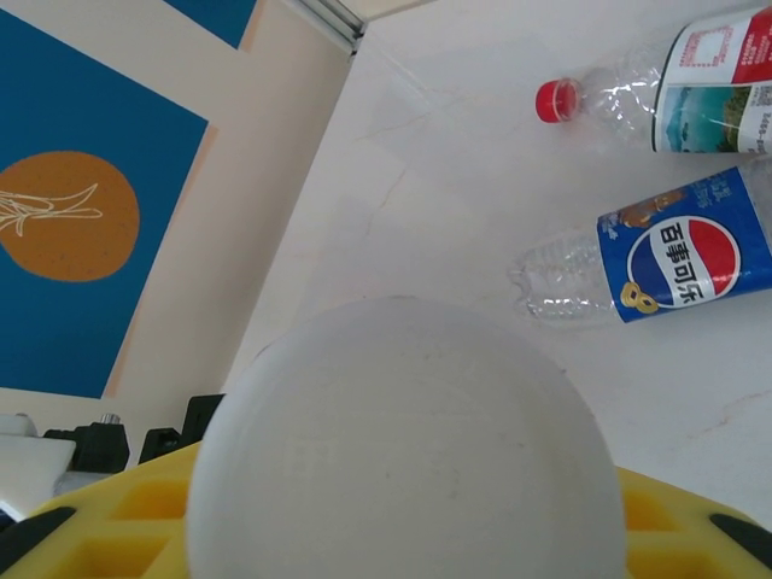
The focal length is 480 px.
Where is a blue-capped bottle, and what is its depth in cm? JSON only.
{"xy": [690, 246], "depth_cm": 25.2}
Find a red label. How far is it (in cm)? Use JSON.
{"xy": [752, 53], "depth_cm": 25.6}
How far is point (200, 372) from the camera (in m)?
0.72
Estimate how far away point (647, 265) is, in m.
0.27
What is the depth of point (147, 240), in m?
0.63
